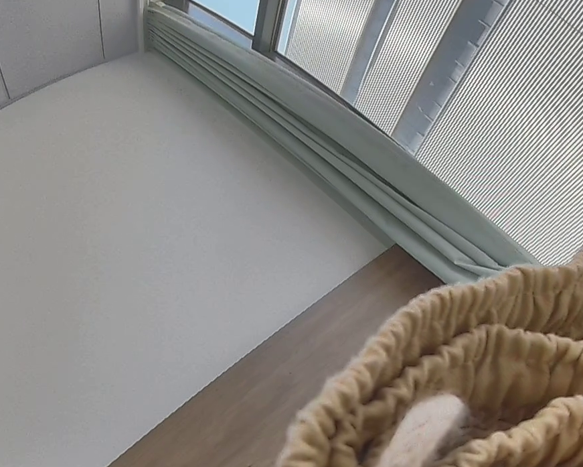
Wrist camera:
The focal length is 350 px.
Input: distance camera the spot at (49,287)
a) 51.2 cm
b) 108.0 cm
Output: b
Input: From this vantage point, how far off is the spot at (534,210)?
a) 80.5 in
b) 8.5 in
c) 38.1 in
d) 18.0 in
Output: c
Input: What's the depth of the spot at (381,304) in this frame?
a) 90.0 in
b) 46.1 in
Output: b
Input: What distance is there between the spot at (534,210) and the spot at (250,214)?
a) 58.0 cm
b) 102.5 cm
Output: b
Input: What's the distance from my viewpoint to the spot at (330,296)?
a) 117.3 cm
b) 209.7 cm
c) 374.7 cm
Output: a
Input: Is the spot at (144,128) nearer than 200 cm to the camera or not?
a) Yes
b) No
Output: a
